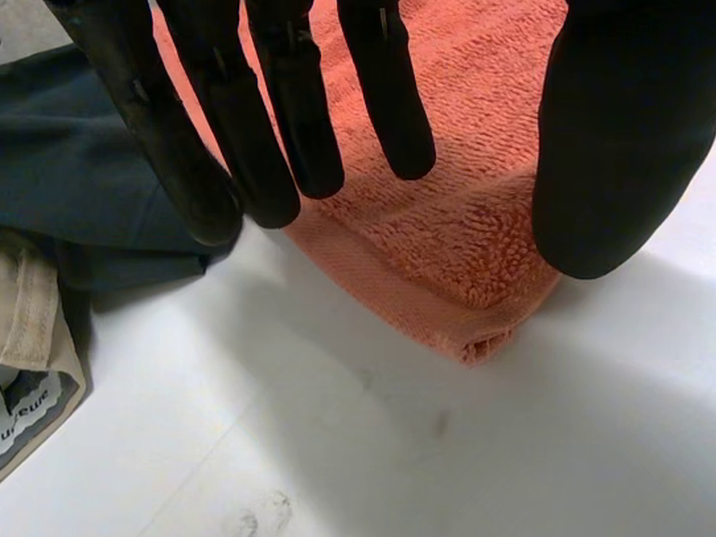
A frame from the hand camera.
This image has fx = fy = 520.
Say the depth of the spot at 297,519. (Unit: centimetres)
11.4 cm
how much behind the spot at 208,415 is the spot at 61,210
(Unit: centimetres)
2.8 cm
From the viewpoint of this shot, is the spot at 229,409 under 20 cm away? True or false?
True
